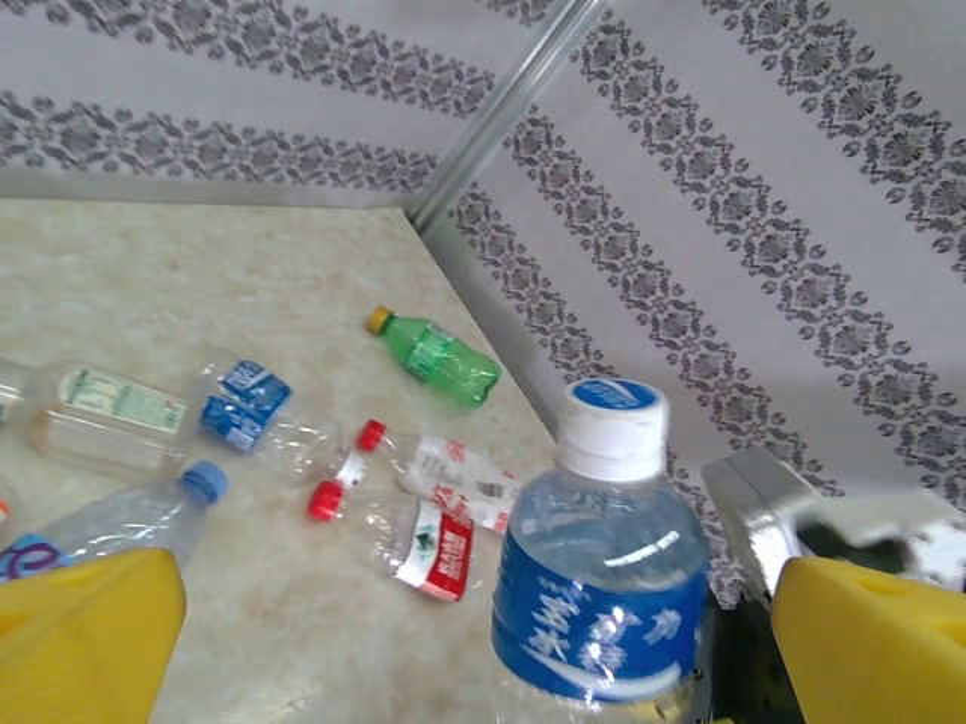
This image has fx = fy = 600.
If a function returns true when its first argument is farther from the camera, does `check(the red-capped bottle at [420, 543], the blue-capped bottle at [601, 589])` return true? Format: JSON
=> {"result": "yes"}
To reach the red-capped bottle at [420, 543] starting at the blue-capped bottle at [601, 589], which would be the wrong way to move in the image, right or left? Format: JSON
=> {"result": "right"}
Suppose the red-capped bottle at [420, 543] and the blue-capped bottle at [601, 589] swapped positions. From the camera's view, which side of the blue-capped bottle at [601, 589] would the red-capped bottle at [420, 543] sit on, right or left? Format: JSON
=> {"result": "right"}
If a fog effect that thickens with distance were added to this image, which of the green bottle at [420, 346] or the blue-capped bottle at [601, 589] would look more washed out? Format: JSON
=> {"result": "the green bottle"}
